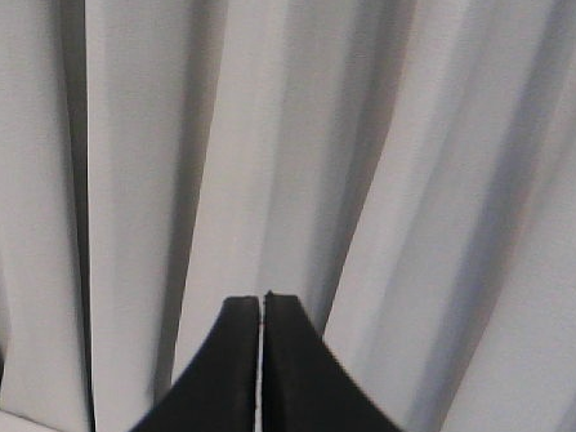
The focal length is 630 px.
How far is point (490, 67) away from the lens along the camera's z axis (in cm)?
39.3

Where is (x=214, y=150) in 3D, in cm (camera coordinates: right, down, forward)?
(-5.3, -4.7, 45.3)

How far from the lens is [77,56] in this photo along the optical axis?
0.47 m

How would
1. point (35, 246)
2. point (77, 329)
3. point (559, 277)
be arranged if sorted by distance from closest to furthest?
point (559, 277), point (35, 246), point (77, 329)

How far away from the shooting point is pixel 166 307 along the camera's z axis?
0.57 meters

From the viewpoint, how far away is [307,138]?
0.43 metres

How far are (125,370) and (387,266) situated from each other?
28.8 centimetres

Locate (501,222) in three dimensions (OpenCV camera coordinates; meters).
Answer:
(0.152, 0.004, 0.461)

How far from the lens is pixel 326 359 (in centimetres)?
9.1

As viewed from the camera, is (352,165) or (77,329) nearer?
(352,165)

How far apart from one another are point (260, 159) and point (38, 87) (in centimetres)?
18.3

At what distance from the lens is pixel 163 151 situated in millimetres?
480

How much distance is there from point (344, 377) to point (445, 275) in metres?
0.41

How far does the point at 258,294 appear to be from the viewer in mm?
508

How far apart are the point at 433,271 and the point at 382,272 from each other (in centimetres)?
4.2

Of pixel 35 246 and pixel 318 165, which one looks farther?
pixel 35 246

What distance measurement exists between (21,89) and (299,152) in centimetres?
21.9

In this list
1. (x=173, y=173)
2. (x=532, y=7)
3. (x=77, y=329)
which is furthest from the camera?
(x=77, y=329)

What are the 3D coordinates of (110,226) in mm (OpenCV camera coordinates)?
(-143, 8, 506)

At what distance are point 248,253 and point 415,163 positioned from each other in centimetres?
14.7

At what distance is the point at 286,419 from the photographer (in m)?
0.08

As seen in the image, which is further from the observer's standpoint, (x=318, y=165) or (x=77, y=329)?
(x=77, y=329)

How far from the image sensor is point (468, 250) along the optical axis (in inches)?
18.58
